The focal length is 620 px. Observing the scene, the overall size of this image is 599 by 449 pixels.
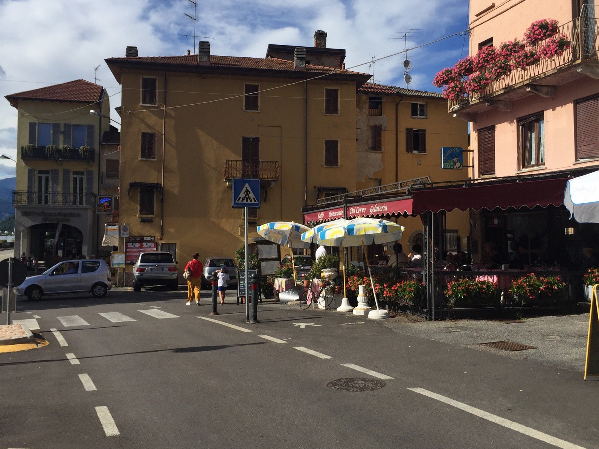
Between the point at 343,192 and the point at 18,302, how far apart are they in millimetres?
20080

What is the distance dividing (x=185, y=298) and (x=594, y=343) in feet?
63.5

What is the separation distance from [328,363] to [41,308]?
587 inches

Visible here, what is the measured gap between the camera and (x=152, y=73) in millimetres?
35892

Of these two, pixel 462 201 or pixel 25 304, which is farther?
pixel 25 304

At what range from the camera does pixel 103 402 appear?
23.5 feet

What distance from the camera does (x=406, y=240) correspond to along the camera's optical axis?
37112mm

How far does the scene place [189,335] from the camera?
12.8 metres

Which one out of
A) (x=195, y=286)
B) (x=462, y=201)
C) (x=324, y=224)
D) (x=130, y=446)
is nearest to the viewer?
(x=130, y=446)

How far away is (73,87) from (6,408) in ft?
155

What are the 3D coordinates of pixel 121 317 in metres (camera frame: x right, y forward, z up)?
(-4.86, 17.14, -2.55)

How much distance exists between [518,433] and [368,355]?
421 cm

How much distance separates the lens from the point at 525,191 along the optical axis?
13.3 m

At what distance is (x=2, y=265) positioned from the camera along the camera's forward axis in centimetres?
1188

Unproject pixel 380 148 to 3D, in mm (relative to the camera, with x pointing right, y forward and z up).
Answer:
(5182, 39039, 4874)

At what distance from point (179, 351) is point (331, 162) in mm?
27980

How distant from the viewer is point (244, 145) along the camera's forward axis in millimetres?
36774

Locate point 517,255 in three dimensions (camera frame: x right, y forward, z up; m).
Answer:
(6.72, 18.90, -0.96)

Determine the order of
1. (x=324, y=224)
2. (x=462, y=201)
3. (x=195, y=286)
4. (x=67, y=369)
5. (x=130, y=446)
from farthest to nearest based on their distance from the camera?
1. (x=195, y=286)
2. (x=324, y=224)
3. (x=462, y=201)
4. (x=67, y=369)
5. (x=130, y=446)

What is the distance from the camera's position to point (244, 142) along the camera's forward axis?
3680cm

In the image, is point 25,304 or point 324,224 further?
point 25,304

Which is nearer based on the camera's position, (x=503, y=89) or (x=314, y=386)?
(x=314, y=386)

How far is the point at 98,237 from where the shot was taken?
165 ft
